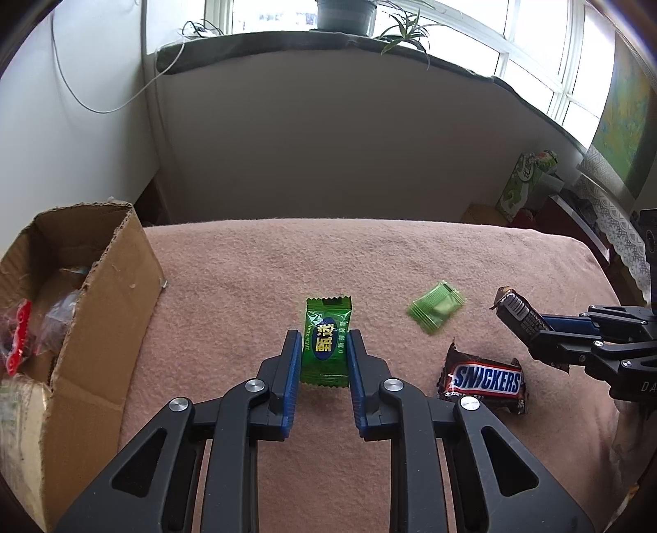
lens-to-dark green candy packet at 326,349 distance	11.7cm
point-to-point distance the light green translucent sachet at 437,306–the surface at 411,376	5.3cm
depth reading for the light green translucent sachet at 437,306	15.7cm
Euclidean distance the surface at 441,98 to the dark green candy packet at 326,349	65.5cm
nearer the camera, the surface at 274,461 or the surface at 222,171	the surface at 274,461
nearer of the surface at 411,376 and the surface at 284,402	the surface at 284,402
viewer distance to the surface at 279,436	6.8cm
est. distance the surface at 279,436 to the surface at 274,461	4.8cm
